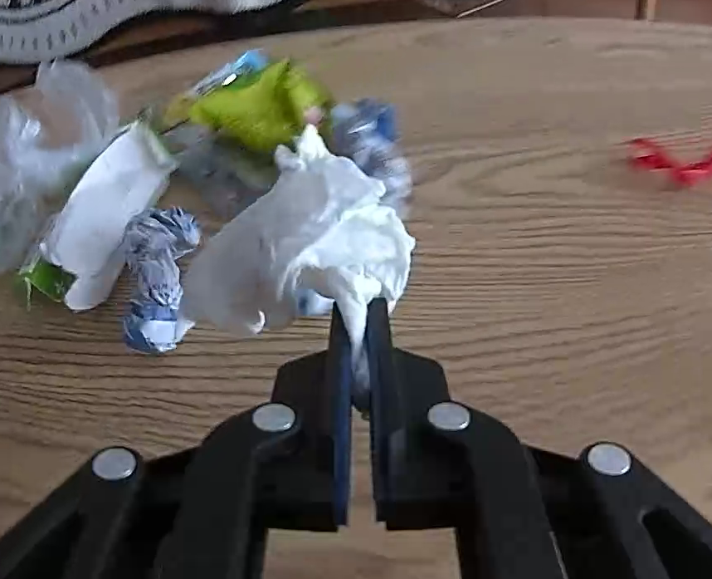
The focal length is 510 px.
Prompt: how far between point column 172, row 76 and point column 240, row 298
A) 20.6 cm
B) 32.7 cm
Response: B) 32.7 cm

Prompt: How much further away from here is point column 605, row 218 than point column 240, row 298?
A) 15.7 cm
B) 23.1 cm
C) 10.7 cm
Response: C) 10.7 cm

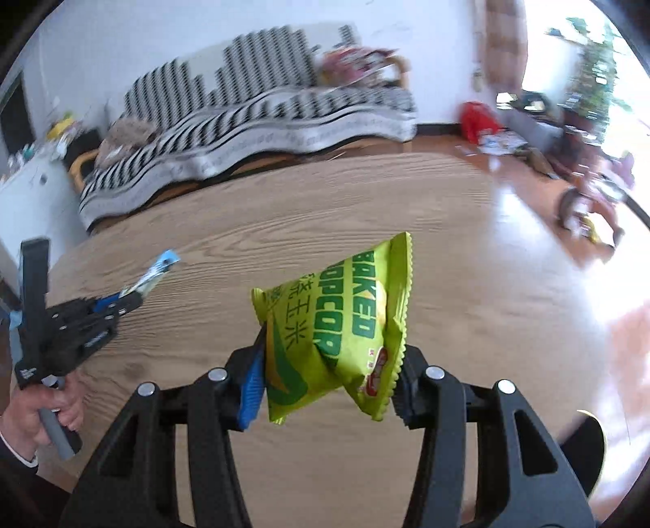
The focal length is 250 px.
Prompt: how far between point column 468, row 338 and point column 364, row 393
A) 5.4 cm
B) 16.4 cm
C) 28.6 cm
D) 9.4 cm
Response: B) 16.4 cm

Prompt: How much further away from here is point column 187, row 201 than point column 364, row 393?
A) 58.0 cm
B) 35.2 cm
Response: B) 35.2 cm

